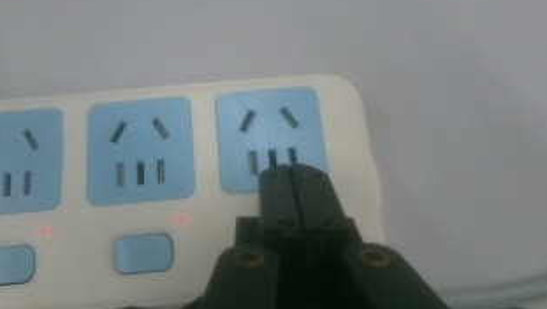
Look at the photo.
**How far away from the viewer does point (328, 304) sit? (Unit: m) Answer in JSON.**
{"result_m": 0.081}

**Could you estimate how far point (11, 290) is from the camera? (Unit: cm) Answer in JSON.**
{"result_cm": 10.8}

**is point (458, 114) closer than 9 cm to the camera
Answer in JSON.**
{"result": false}

